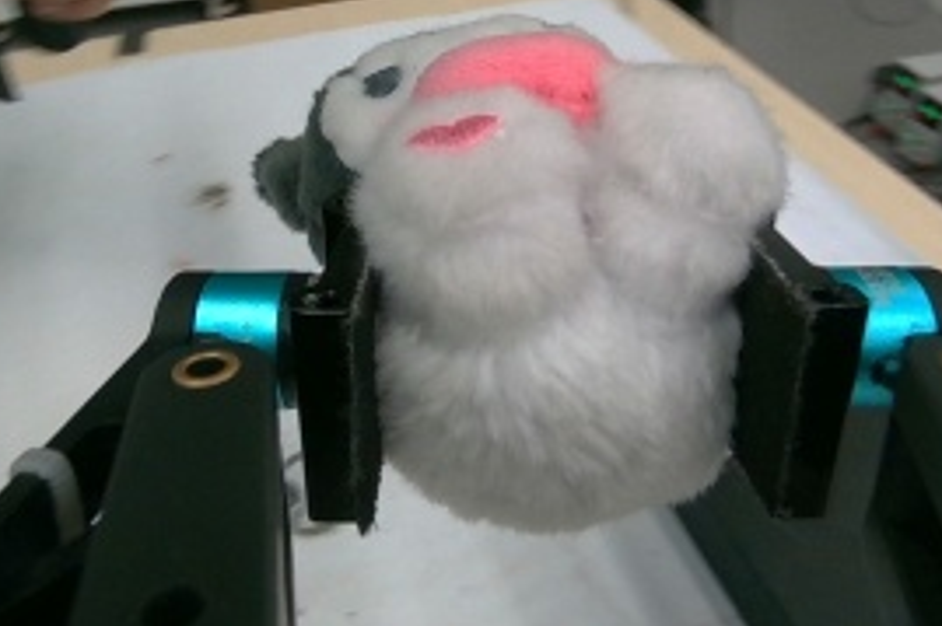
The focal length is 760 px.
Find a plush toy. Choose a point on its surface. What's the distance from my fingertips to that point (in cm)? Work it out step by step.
Where the fingertips would meet: pixel (522, 252), depth ~ 11.2 cm
Plush toy: pixel (562, 176), depth ~ 8.2 cm
Ahead = object depth - fingertip depth = 8.2 - 11.2 = -3.0 cm
Right of the fingertips ~ 0.2 cm
Down from the fingertips ~ -1.0 cm
Distance = sqrt(ahead**2 + right**2 + down**2) = sqrt((-3.0)**2 + 0.2**2 + (-1.0)**2) = 3.2 cm
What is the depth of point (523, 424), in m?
0.08
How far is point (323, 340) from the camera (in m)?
0.07
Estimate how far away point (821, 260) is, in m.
0.39
